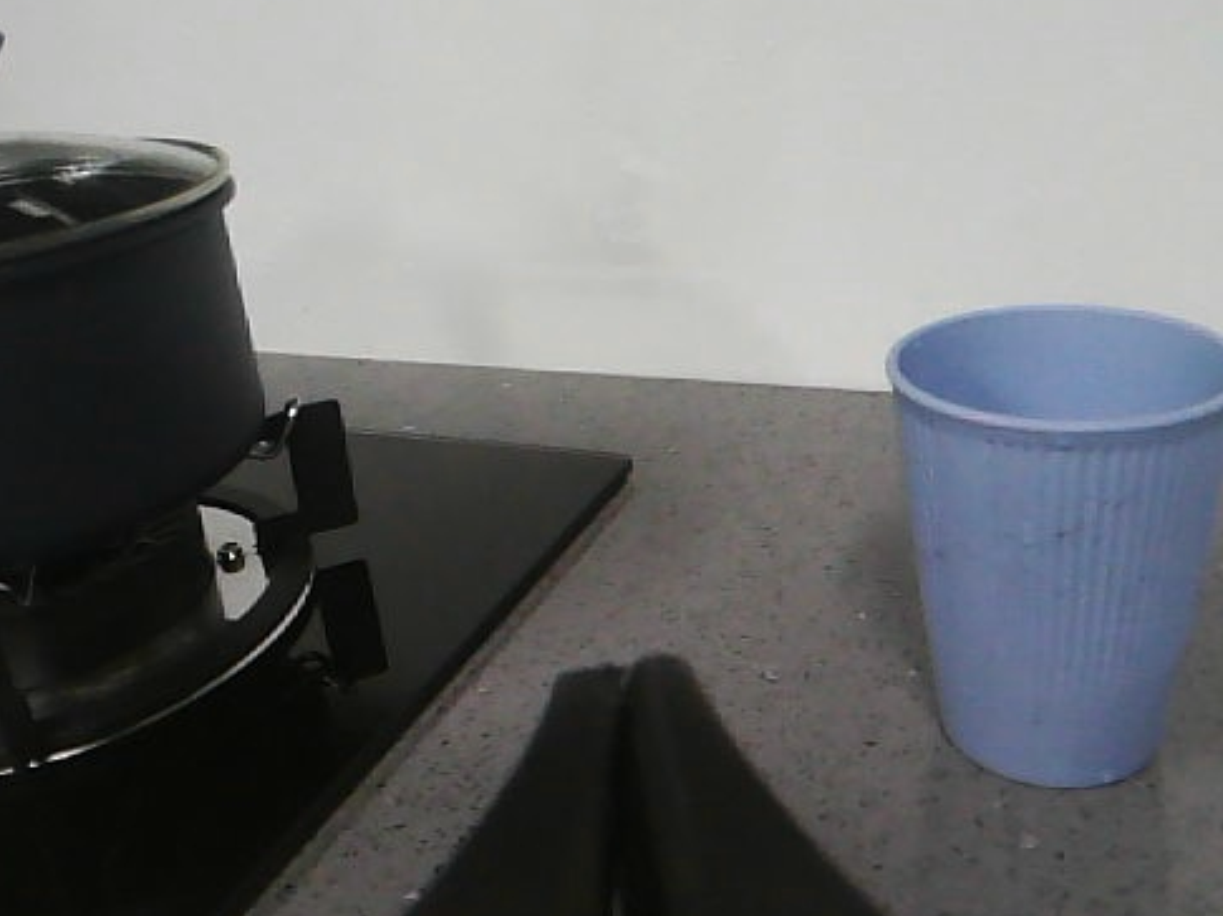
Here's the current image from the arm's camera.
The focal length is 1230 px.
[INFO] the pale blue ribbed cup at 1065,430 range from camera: 26.2 cm
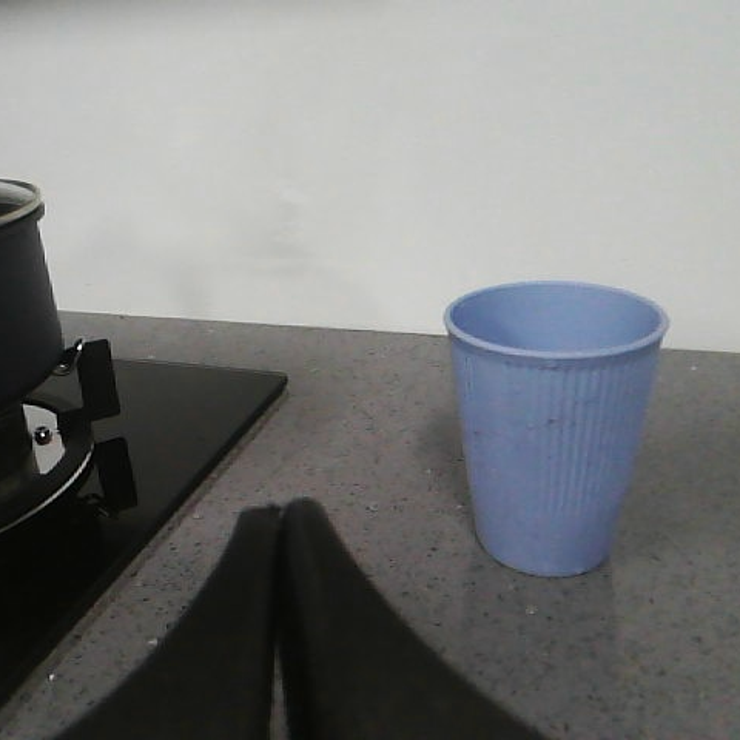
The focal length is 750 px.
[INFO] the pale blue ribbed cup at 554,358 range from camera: 26.1 cm
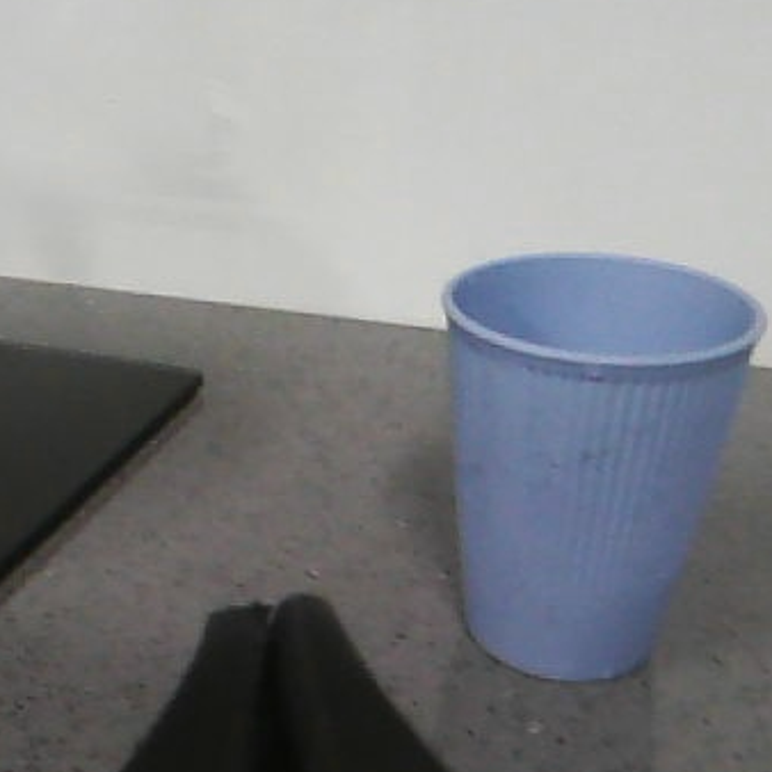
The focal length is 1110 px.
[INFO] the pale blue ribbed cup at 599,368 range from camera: 26.2 cm
